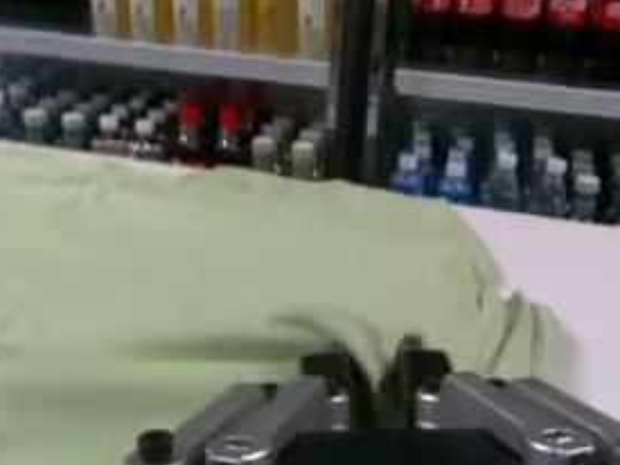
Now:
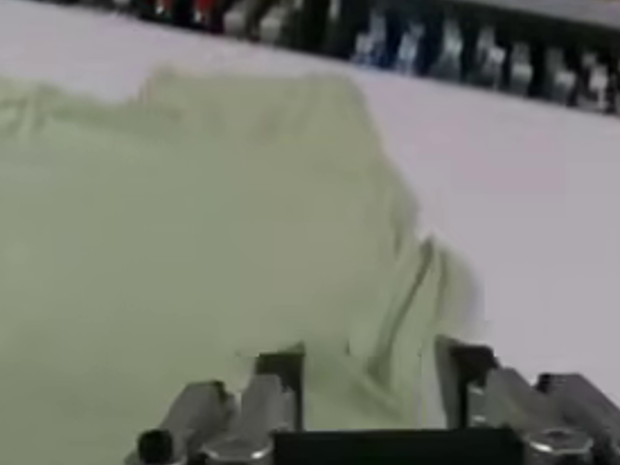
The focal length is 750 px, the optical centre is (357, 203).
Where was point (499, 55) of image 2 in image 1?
[559, 165]
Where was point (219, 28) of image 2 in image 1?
[248, 153]
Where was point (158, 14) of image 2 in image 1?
[183, 143]
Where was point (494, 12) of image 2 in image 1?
[549, 118]
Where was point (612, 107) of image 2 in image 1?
out of view
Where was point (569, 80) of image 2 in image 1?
out of view
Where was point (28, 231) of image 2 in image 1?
out of view
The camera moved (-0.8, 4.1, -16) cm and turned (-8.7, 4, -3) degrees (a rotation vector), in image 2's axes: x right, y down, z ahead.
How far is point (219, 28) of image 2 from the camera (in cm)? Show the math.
Same point in image 1: (248, 153)
Lens distortion: small
Without the rotation = (248, 153) rotated by (8.7, -4, 3) degrees = (197, 28)
Shift in x = 197 - 219 = -22 px
Pixels from centre = 197 - 357 = -160 px
Depth = (focal length × move right - pixels from centre × move ahead) / shift = (750 × (-0.8) - (-160) × (-16)) / (-22) = (-600 - 2560) / (-22) = -3160 / (-22) = 143.6 cm
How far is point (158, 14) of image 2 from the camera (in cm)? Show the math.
Same point in image 1: (183, 143)
Lens distortion: small
Without the rotation = (183, 143) rotated by (8.7, -4, 3) degrees = (128, 13)
Shift in x = 128 - 158 = -30 px
Pixels from centre = 128 - 357 = -229 px
Depth = (focal length × move right - pixels from centre × move ahead) / shift = (750 × (-0.8) - (-229) × (-16)) / (-30) = (-600 - 3664) / (-30) = -4264 / (-30) = 142.1 cm
